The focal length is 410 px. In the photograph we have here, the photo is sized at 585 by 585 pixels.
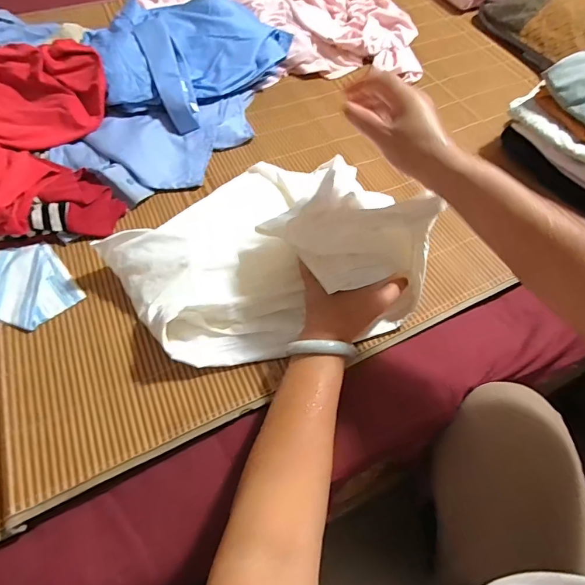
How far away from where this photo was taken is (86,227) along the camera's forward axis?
57.4 cm

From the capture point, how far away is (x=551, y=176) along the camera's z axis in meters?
0.605

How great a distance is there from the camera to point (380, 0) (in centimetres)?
87.4

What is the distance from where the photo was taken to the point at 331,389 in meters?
0.407

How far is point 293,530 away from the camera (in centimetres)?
32.6

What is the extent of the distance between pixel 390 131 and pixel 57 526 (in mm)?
478

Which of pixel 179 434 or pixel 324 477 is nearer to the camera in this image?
pixel 324 477

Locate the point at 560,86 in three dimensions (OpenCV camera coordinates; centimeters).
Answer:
(39.6, -30.4, 56.7)

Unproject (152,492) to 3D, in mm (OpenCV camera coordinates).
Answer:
(-134, 193, 424)

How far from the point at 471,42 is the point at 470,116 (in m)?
0.264

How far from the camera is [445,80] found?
2.614 ft

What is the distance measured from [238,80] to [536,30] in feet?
2.048

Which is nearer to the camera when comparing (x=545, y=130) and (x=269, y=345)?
(x=269, y=345)

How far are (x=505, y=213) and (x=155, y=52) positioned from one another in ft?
1.965

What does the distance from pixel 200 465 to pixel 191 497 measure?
0.029 meters

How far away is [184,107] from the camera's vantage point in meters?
0.653

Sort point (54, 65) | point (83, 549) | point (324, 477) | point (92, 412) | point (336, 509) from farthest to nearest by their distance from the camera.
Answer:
point (54, 65) → point (336, 509) → point (92, 412) → point (83, 549) → point (324, 477)

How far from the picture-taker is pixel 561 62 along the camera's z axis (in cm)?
56.8

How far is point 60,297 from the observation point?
0.529 m

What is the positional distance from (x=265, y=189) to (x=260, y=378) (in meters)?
0.285

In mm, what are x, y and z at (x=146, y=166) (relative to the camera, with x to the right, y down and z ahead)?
(-221, -194, 640)

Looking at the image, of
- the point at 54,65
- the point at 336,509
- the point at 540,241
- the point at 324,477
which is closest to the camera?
the point at 540,241

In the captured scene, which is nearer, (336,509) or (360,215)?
(360,215)
